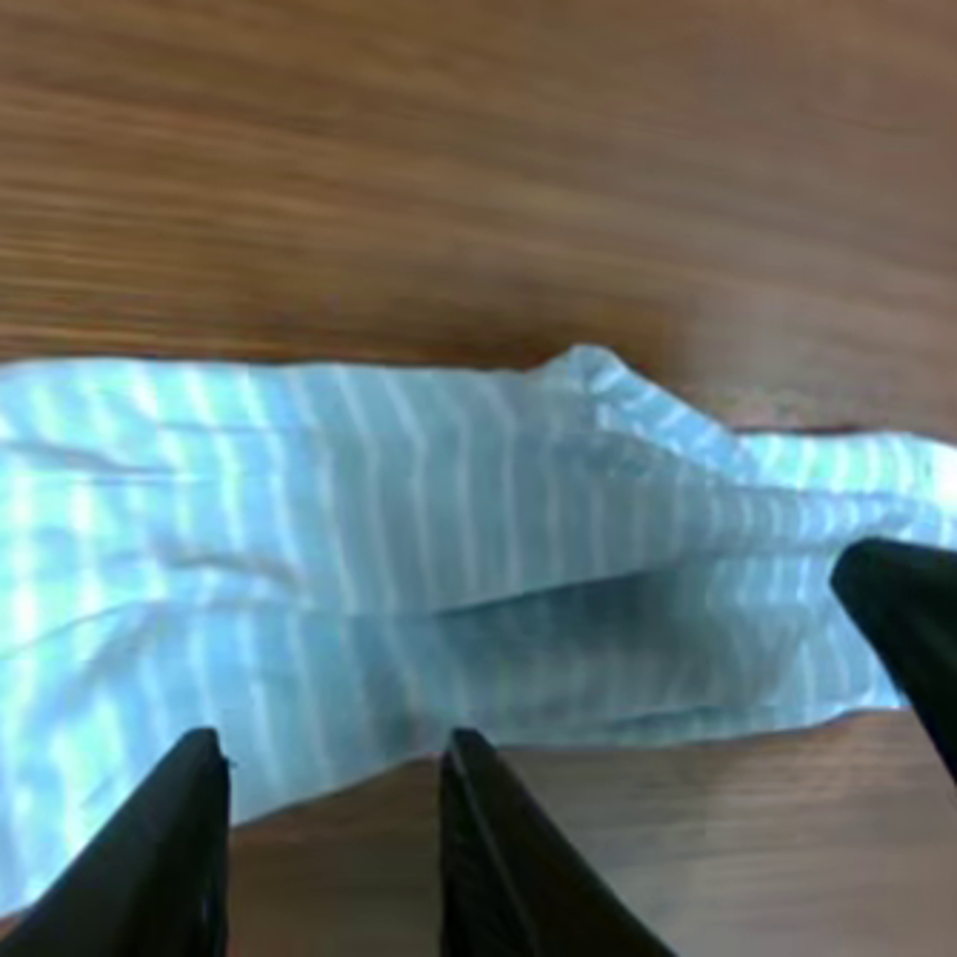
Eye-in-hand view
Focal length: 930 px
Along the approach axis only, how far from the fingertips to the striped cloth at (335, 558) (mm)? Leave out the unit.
96
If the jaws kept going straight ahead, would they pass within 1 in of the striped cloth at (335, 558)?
no
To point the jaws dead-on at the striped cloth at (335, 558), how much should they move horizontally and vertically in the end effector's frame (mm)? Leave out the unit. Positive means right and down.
(-1, 36)
